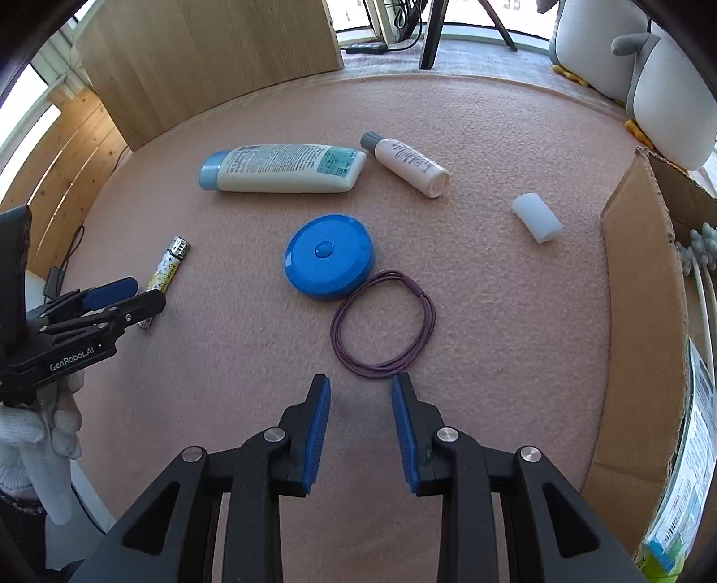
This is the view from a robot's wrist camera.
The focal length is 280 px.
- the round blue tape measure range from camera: 5.6 inches
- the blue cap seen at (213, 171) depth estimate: 7.2 inches
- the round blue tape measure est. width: 2.0 inches
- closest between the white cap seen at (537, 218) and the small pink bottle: The white cap
